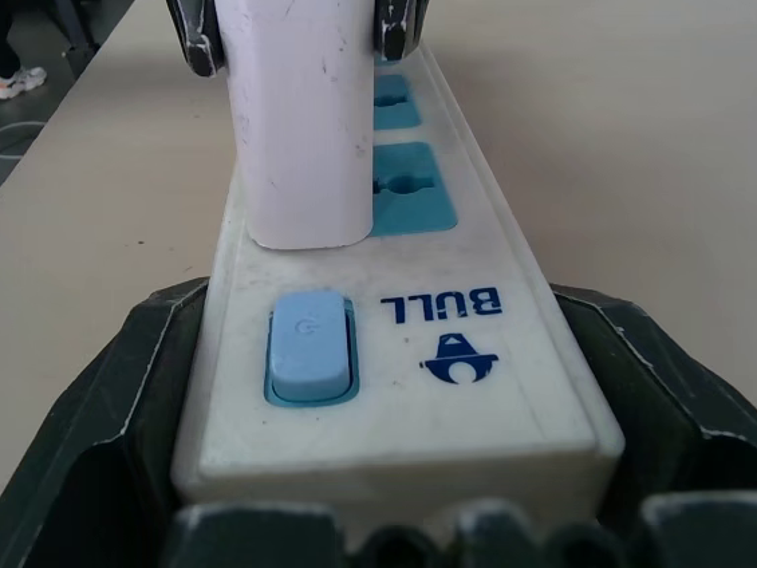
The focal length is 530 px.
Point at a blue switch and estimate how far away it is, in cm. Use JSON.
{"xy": [308, 343], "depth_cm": 7.2}
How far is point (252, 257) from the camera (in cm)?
9.2
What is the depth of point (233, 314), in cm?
8.2
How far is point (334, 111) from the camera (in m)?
0.08
